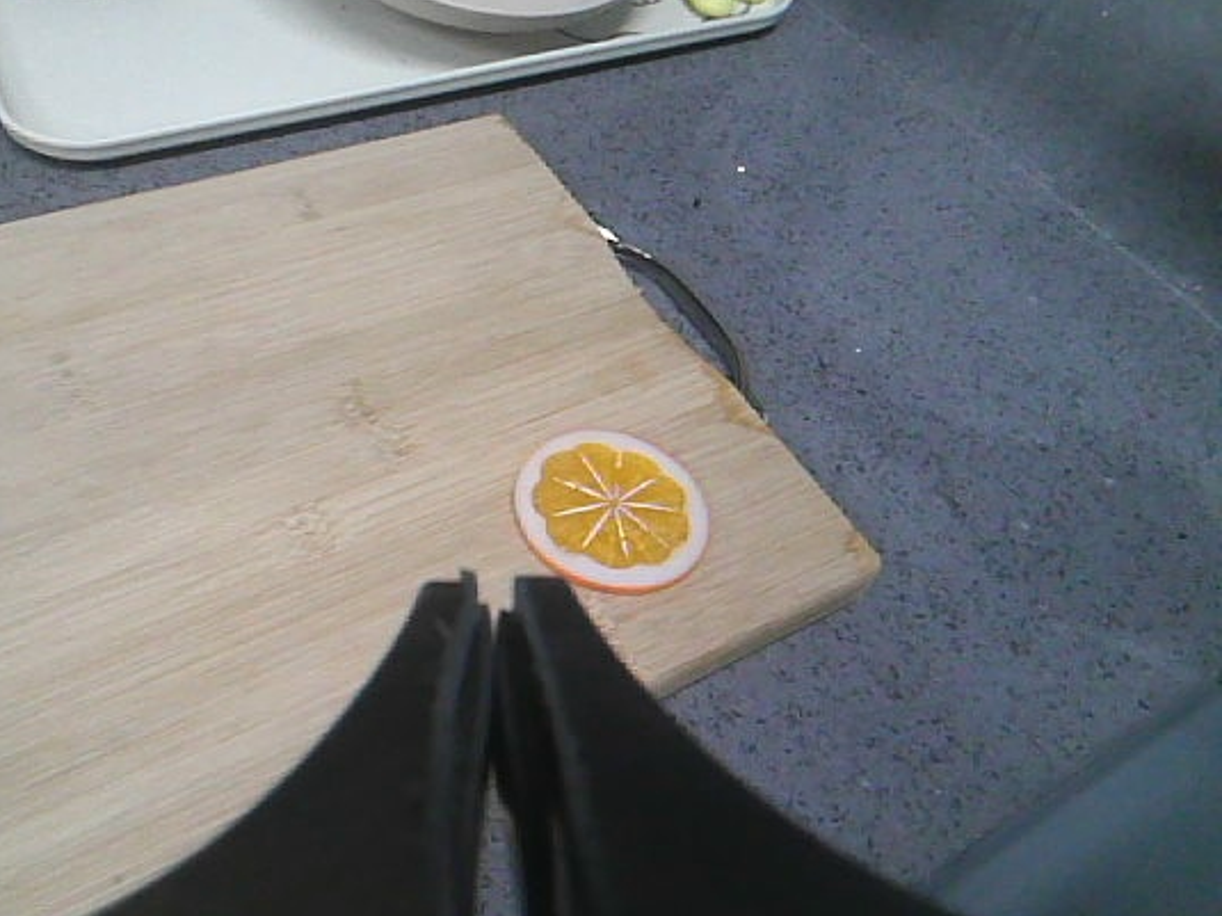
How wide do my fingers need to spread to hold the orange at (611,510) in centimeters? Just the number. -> 5.7
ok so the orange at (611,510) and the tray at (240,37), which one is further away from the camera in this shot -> tray
